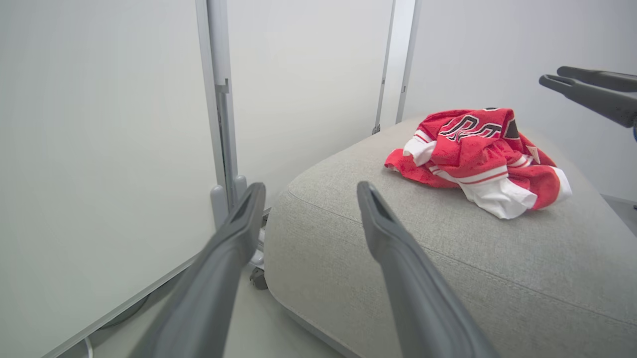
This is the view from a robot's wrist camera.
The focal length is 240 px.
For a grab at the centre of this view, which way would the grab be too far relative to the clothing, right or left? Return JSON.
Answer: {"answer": "left"}
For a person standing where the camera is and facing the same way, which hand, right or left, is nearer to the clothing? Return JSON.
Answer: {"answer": "right"}
